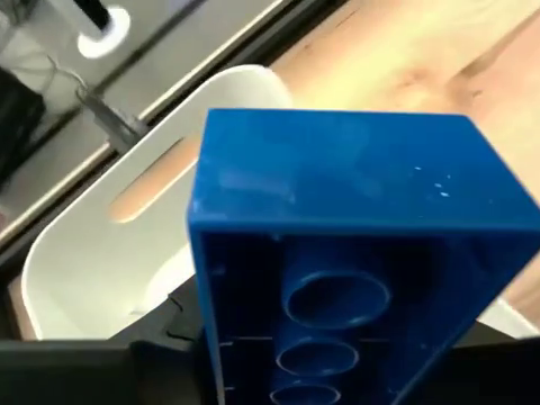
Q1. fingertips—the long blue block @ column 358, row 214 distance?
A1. approximately 7.2 cm

